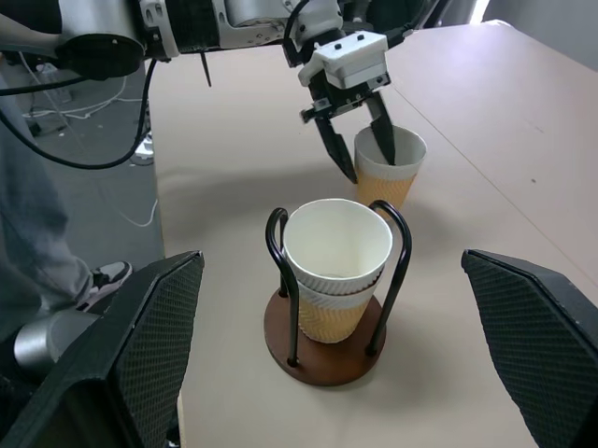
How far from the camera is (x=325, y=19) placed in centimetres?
32.5

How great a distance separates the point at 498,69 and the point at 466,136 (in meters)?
0.260

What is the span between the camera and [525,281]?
0.255 ft

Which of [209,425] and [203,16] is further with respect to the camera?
[203,16]

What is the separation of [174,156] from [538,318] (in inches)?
18.24

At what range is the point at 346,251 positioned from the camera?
27.7 centimetres

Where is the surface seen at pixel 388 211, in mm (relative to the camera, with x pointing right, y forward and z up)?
(60, 248, 11)

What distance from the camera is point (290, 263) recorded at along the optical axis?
0.748ft

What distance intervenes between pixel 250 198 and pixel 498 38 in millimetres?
699

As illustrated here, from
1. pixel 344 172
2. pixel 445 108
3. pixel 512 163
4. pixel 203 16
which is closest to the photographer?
pixel 203 16

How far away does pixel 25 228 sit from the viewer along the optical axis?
81.3cm

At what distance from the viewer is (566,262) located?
37.3 centimetres

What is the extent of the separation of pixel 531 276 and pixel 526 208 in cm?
40.9

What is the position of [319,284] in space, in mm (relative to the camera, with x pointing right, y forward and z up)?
(13, 229, -35)

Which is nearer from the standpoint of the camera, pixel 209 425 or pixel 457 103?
pixel 209 425

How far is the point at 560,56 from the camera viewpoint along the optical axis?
0.727 meters

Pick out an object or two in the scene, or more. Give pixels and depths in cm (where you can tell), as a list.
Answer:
- loose paper cup (389, 173): 34.6 cm
- wire cup holder (324, 363)

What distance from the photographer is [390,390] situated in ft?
0.932
